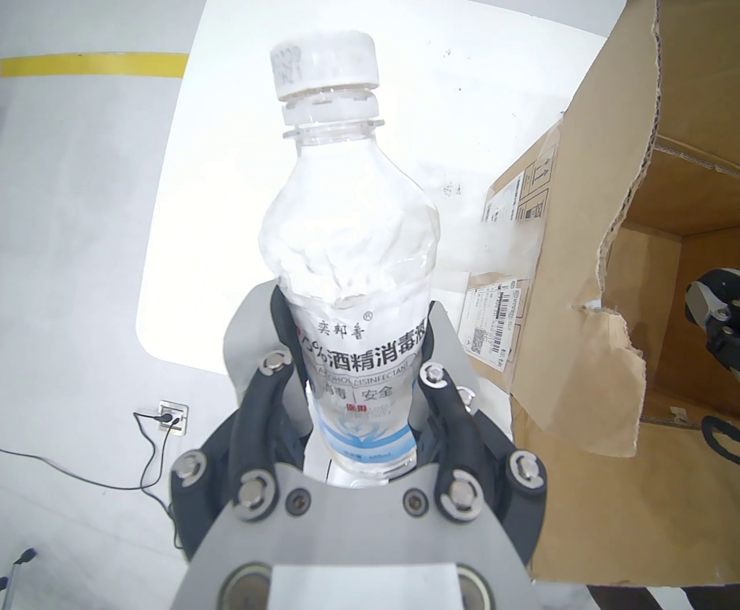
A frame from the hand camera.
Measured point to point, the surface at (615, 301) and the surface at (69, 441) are 1753 mm apart.
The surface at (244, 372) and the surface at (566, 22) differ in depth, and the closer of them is the surface at (244, 372).
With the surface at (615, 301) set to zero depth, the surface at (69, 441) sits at 655 mm.
